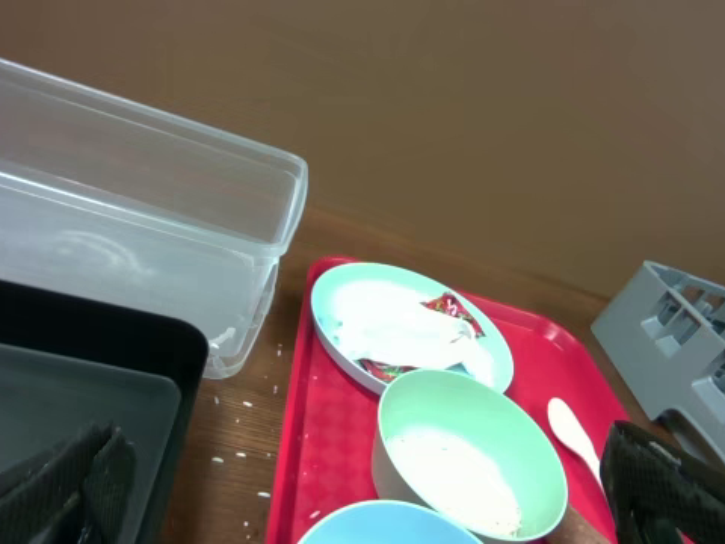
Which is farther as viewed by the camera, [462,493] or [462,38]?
[462,38]

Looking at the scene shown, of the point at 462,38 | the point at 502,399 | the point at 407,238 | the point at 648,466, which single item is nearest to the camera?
the point at 648,466

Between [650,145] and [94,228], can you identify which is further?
[650,145]

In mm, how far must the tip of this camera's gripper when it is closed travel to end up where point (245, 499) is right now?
199

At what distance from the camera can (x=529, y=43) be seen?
1.750 feet

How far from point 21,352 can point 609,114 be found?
2.021ft

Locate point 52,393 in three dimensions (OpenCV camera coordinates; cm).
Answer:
(-17.4, 6.8, 27.5)

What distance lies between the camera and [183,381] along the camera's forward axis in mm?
306

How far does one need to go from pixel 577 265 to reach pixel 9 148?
66.1 centimetres

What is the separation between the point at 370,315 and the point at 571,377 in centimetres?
21.0

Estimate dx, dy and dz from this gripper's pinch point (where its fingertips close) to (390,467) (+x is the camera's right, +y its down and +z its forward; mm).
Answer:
(15, 70, 165)

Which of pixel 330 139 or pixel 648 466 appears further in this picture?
pixel 330 139

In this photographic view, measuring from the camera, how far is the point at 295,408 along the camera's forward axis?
32.1cm

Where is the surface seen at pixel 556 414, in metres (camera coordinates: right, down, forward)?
(0.160, 0.118, 0.401)

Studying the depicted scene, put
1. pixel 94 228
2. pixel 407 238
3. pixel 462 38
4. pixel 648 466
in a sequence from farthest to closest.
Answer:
1. pixel 407 238
2. pixel 462 38
3. pixel 94 228
4. pixel 648 466

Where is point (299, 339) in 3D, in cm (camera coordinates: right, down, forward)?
(-4.8, 5.2, 37.7)

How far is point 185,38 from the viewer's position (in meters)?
0.53

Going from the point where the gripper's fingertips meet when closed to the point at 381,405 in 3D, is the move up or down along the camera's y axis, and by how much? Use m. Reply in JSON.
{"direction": "down", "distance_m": 0.046}

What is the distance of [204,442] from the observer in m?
0.28

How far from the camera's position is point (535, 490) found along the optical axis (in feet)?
0.96

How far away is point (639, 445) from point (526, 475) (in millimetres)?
249

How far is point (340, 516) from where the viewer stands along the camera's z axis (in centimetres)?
21.0

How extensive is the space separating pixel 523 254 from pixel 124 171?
49.1 centimetres

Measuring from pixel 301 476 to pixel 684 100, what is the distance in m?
0.60

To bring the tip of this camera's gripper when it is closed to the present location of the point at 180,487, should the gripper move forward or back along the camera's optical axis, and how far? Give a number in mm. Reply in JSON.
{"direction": "forward", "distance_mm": 161}

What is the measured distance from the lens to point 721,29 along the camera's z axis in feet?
1.73

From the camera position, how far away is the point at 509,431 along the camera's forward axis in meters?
0.32
